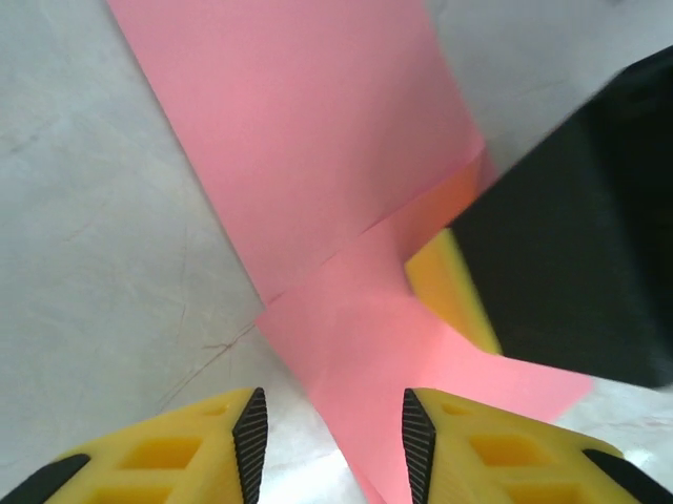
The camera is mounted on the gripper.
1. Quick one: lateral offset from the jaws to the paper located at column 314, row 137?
left 0.2 inches
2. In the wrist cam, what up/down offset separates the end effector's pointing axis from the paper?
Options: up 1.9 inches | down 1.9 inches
up 1.9 inches
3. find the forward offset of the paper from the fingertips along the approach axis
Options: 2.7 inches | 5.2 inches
2.7 inches
